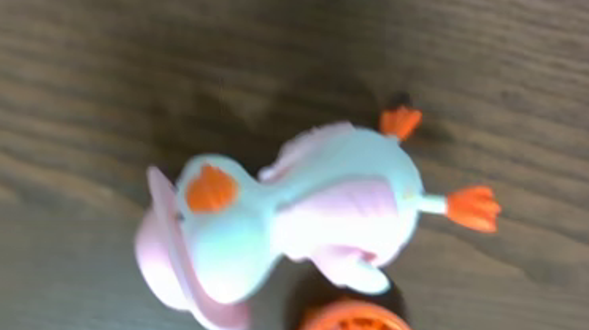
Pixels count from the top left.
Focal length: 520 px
point <200, 19> z-depth:
224 mm
point <550, 15> distance from viewpoint:
249 mm
point <513, 24> behind point <108, 210> (depth):
36 mm
Euclidean distance point <235, 222> to point <550, 15>:
175 mm
depth at point <173, 102>:
219 mm
point <235, 222> depth value:
172 mm
measured depth of point <67, 278>:
205 mm
point <108, 210> to point <513, 24> straight line:
195 mm
